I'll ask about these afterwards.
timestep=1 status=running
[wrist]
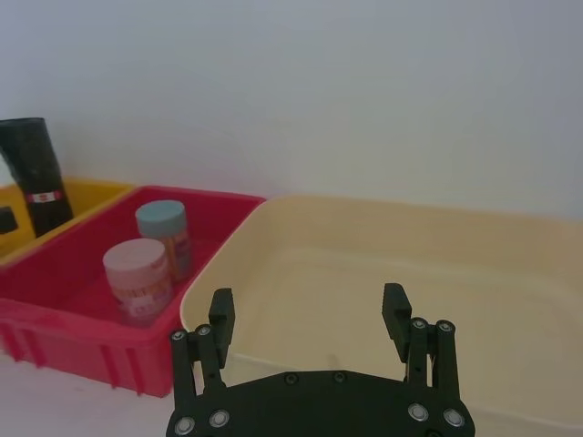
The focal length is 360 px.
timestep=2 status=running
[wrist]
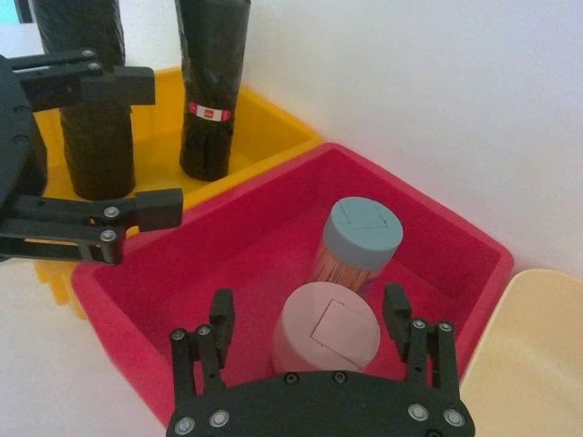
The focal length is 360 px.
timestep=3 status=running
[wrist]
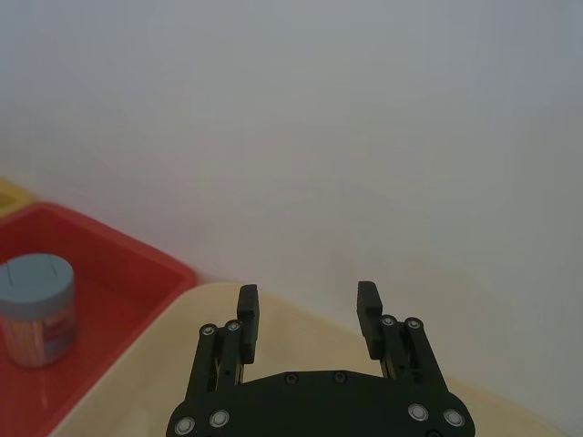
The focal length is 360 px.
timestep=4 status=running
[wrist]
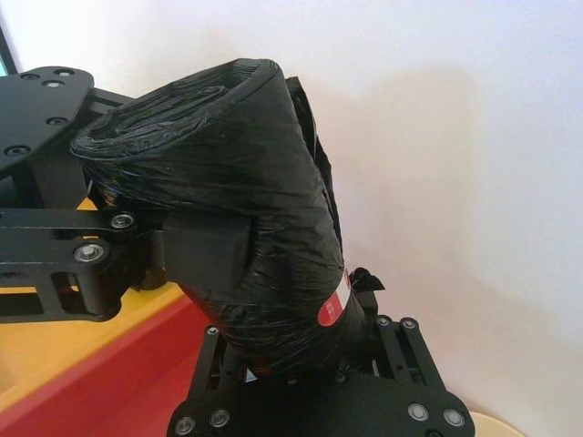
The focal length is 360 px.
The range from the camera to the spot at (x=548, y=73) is 0.137 meters.
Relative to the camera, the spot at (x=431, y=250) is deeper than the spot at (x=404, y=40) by 0.038 meters.
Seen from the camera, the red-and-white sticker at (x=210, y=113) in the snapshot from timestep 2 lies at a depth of 0.267 meters.
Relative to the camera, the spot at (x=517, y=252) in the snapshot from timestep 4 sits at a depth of 0.174 meters.
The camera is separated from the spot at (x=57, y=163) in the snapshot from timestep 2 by 0.315 meters.
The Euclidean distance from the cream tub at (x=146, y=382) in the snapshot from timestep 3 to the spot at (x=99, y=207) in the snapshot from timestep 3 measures 0.168 meters.
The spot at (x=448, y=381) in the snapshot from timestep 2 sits 0.127 meters from the camera.
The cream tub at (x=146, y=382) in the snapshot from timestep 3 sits 0.265 meters from the camera.
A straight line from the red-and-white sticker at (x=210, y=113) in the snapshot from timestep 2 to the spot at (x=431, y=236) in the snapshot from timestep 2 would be 0.195 meters long.
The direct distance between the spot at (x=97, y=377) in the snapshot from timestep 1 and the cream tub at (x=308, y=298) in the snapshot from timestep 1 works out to 0.192 meters.
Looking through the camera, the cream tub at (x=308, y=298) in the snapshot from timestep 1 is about 0.359 meters away.
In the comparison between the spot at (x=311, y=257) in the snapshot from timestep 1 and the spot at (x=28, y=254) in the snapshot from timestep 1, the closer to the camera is the spot at (x=28, y=254) in the snapshot from timestep 1.
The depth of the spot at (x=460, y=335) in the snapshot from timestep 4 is 0.214 meters.
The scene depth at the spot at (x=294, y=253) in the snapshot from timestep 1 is 0.423 meters.
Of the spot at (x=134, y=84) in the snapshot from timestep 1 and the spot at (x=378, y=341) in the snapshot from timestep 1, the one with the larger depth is the spot at (x=134, y=84) in the snapshot from timestep 1.
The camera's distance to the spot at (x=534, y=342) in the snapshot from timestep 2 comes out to 0.259 meters.
